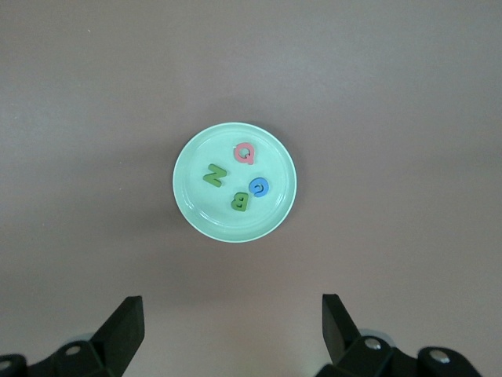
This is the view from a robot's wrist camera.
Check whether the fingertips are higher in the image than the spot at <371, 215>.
No.
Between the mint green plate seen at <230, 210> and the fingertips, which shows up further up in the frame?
The mint green plate seen at <230, 210> is further up in the frame.
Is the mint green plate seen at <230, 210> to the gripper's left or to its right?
Looks like left.
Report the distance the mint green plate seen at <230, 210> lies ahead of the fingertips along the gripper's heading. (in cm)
35.6 centimeters ahead.
